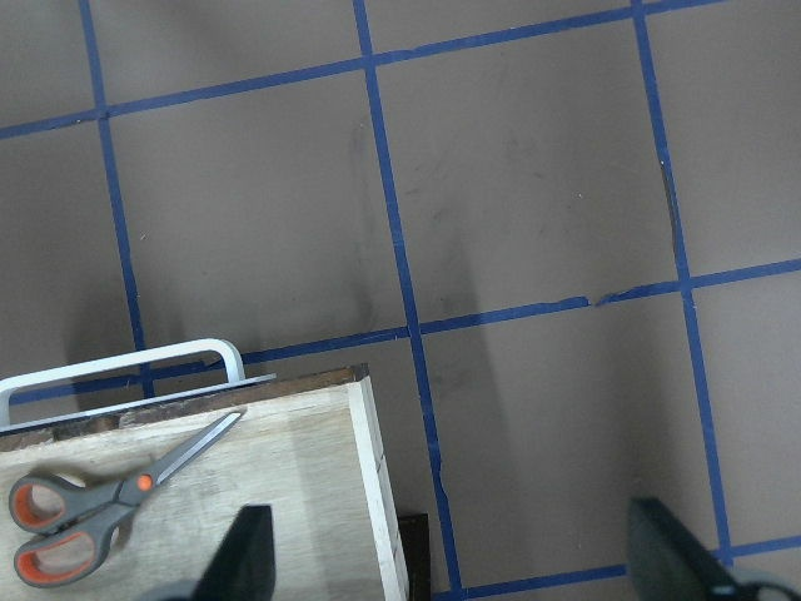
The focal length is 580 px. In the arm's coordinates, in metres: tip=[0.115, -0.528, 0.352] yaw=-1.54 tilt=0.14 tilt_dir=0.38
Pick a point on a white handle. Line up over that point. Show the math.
White handle: pixel (232, 359)
Spot straight below the gripper: (437, 380)
Gap right in the image ~ -0.131 m
Gap up in the image ~ 0.030 m
Image right, in the arm's axes = (cos(yaw), sin(yaw)) = (cos(-1.54), sin(-1.54)) = (0.031, -1.000)
Image up, in the arm's axes = (-sin(yaw), cos(yaw)) = (1.000, 0.031)
Move = gap right * image right + gap up * image up = -0.131 * (0.031, -1.000) + 0.030 * (1.000, 0.031) = (0.026, 0.132) m
Goal = tip + move = (0.115, -0.528) + (0.026, 0.132) = (0.141, -0.396) m
Length of the move = sqrt(0.026**2 + 0.132**2) = 0.135 m
Lined up before moving (within 0.02 m)? 0.135 >= 0.02, so no
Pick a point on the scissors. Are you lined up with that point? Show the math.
Scissors: pixel (76, 520)
Spot straight below the gripper: (437, 380)
Gap right in the image ~ -0.226 m
Gap up in the image ~ -0.068 m
Image right, in the arm's axes = (cos(yaw), sin(yaw)) = (cos(-1.54), sin(-1.54)) = (0.031, -1.000)
Image up, in the arm's axes = (-sin(yaw), cos(yaw)) = (1.000, 0.031)
Move = gap right * image right + gap up * image up = -0.226 * (0.031, -1.000) + (-0.068) * (1.000, 0.031) = (-0.075, 0.224) m
Goal = tip + move = (0.115, -0.528) + (-0.075, 0.224) = (0.040, -0.304) m
Length of the move = sqrt((-0.075)**2 + 0.224**2) = 0.236 m
Lined up (within 0.02 m)? 0.236 >= 0.02, so no
